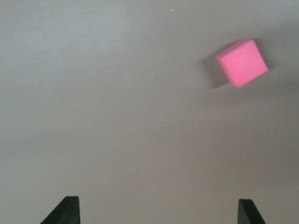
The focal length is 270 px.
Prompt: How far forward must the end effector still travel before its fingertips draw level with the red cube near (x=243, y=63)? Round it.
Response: roughly 12in

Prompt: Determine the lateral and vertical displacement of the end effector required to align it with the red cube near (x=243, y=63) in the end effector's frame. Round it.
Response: 5in to the right, 5in up

